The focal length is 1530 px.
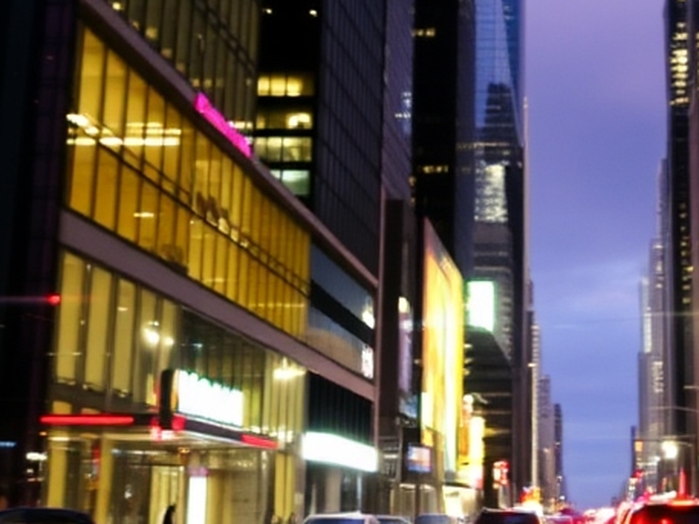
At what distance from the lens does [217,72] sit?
63.8 meters

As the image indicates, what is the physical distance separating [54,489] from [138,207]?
32.7 feet

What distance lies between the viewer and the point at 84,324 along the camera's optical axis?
49094 millimetres

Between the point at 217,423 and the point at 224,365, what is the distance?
4.50 meters

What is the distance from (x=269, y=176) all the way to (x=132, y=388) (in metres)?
18.6

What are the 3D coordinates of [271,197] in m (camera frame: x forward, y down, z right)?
(70.52, -2.97, -3.53)

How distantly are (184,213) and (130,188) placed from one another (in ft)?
17.1

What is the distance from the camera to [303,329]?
77551 millimetres

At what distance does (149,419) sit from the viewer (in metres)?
49.3

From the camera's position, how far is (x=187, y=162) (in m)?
57.5

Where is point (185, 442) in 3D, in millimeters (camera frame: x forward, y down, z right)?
(57609, 6603, -5969)

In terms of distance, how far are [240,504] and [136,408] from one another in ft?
56.5

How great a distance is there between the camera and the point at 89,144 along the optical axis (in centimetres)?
4871

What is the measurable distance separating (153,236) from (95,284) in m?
4.79

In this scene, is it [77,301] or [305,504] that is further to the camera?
[305,504]

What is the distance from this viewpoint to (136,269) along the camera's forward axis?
2065 inches

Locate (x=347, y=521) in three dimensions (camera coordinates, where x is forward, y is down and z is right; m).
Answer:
(31.05, 5.17, 0.00)

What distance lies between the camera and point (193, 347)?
59.3 m

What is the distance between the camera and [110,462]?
5537cm
